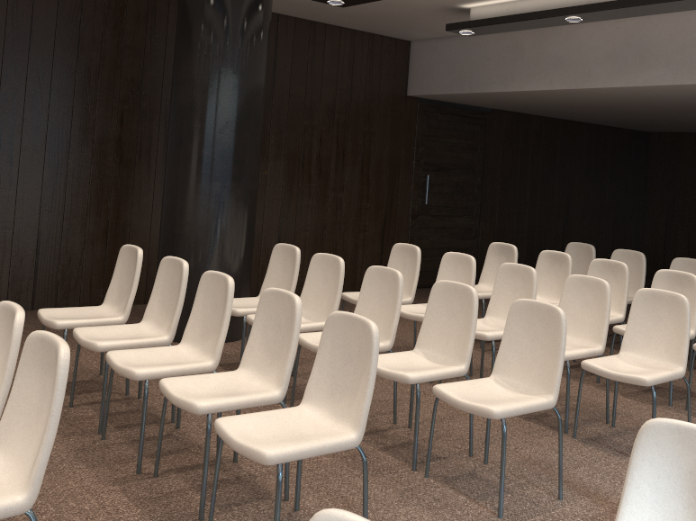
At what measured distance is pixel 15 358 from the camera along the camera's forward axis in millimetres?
2995

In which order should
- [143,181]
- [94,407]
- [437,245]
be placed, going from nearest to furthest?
1. [94,407]
2. [143,181]
3. [437,245]

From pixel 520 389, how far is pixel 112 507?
1966mm

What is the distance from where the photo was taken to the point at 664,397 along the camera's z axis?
19.3ft

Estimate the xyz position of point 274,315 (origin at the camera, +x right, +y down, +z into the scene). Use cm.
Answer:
(-36, 26, 397)

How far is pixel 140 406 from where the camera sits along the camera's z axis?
495 cm

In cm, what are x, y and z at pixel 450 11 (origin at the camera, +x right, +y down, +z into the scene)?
(103, -250, 765)

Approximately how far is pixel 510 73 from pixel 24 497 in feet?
23.0

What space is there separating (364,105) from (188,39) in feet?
11.1

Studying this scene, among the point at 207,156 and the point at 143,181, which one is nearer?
the point at 207,156

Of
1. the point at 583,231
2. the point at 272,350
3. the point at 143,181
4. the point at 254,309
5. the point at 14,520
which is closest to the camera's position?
the point at 14,520

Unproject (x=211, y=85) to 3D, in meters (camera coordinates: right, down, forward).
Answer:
(-1.12, -1.42, 6.34)

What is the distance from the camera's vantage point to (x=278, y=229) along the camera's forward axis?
351 inches

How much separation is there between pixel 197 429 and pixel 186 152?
2.61m

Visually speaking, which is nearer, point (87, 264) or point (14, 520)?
point (14, 520)

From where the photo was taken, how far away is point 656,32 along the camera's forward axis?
6.94 m

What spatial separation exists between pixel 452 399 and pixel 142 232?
4912mm

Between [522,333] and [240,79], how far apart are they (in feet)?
11.2

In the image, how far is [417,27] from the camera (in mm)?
8683

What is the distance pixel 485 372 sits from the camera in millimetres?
6258

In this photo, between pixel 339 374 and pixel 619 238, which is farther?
pixel 619 238

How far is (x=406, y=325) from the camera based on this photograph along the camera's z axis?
26.0 ft

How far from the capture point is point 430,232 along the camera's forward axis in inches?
408
